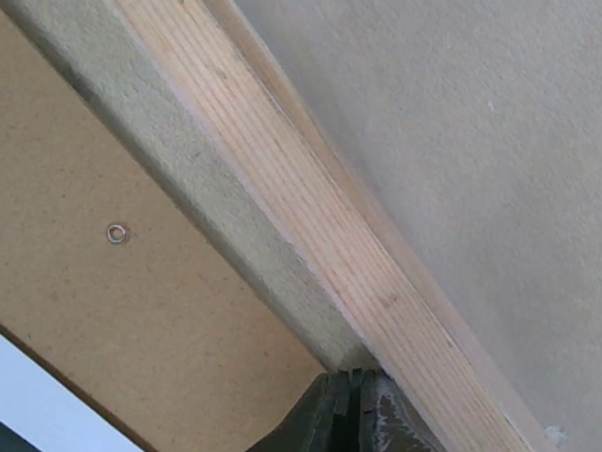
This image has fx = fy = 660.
Now find how far the surface at (601, 206) is from the surface at (242, 390).

9.4 centimetres

How far is it from the surface at (14, 297) over to the surface at (423, 122)?

9.7 centimetres

depth of the surface at (242, 390)

15.0 centimetres

distance from camera to the surface at (479, 306)?

14.9 centimetres

What's the distance to the surface at (575, 341) from the camera position?

14.9 centimetres

How far is it from the surface at (517, 58) over to the surface at (479, 306)?

5.7 centimetres

